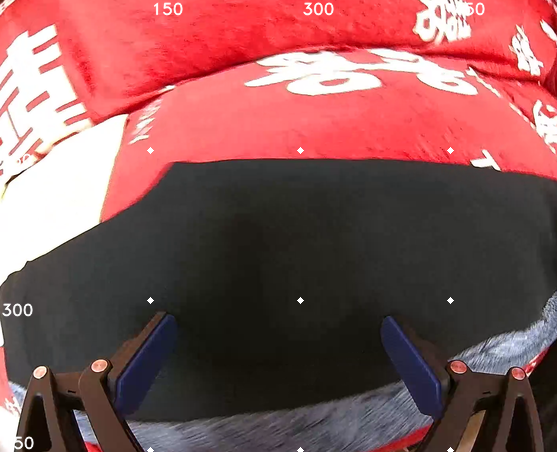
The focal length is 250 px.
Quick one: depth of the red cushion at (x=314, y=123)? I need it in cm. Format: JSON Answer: {"estimate_cm": 22.5}
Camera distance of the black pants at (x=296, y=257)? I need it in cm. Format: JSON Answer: {"estimate_cm": 12.2}
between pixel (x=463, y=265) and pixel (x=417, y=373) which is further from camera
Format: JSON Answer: {"estimate": "pixel (x=463, y=265)"}
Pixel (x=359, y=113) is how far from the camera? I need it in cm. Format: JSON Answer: {"estimate_cm": 22.7}
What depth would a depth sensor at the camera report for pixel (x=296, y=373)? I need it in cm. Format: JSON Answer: {"estimate_cm": 9.7}
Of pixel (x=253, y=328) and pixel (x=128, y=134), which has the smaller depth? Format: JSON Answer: {"estimate": "pixel (x=253, y=328)"}
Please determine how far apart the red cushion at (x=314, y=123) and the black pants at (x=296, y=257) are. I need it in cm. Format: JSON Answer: {"estimate_cm": 15.8}
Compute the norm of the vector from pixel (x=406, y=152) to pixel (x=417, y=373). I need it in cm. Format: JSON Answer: {"estimate_cm": 18.5}
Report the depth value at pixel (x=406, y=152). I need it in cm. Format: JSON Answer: {"estimate_cm": 19.1}
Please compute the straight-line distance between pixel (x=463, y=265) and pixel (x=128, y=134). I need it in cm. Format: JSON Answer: {"estimate_cm": 42.0}
